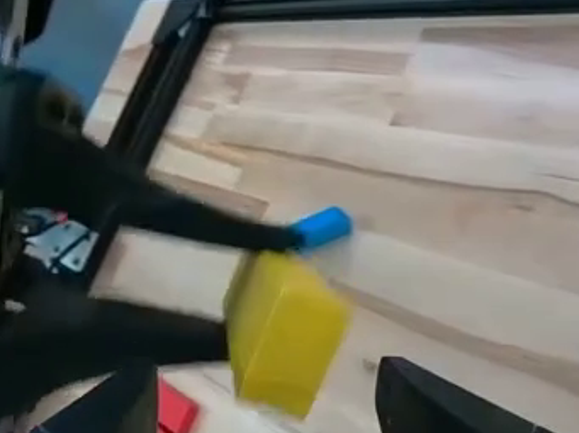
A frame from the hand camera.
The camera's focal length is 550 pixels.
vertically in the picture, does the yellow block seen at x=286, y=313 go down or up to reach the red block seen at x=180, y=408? down
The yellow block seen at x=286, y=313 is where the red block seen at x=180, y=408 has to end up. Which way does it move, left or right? right
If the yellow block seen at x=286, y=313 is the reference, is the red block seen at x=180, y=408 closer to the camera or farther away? farther
